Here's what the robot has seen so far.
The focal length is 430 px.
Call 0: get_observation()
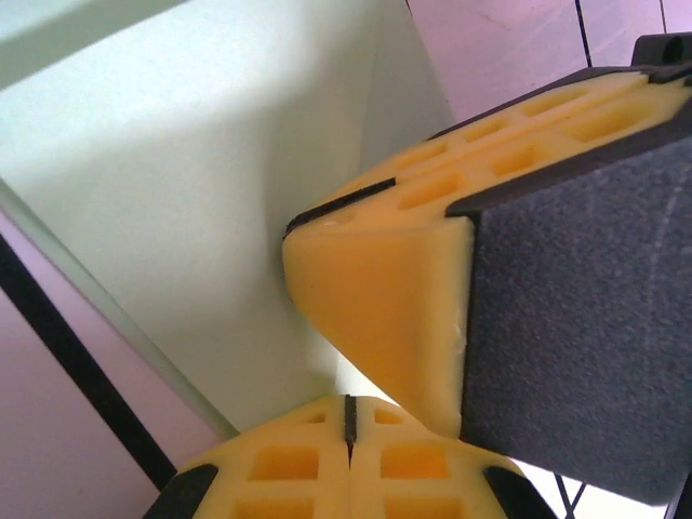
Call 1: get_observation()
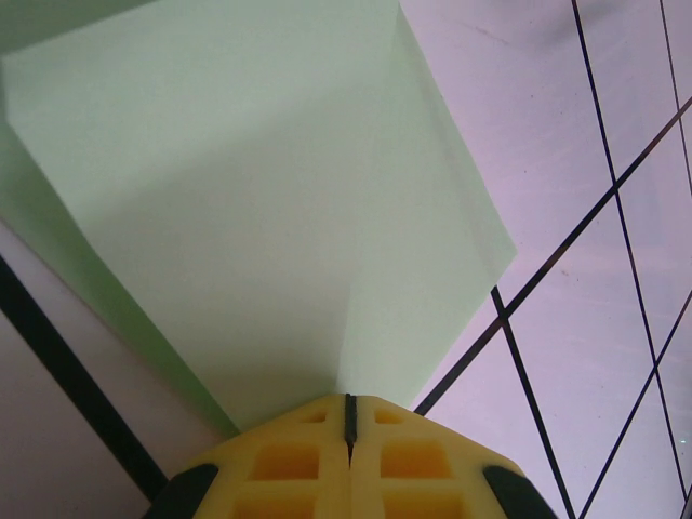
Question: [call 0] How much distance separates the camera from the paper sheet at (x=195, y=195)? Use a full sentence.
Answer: The camera sees the paper sheet at (x=195, y=195) at a depth of 7.6 centimeters.

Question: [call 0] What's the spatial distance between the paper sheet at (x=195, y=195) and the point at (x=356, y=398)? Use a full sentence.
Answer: Measured in 3D, the distance from the paper sheet at (x=195, y=195) to the point at (x=356, y=398) is 5.1 centimeters.

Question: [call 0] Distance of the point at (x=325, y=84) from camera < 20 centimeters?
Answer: yes

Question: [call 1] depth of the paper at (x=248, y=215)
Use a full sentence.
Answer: The photo places the paper at (x=248, y=215) at a depth of 8.3 centimeters.

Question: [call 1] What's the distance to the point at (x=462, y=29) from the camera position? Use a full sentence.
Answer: The camera sees the point at (x=462, y=29) at a depth of 12.3 centimeters.

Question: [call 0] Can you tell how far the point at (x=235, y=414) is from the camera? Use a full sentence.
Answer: The z-distance from the camera to the point at (x=235, y=414) is 8.1 centimeters.

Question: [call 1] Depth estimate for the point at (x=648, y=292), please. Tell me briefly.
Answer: The camera depth at the point at (x=648, y=292) is 21.2 centimeters.

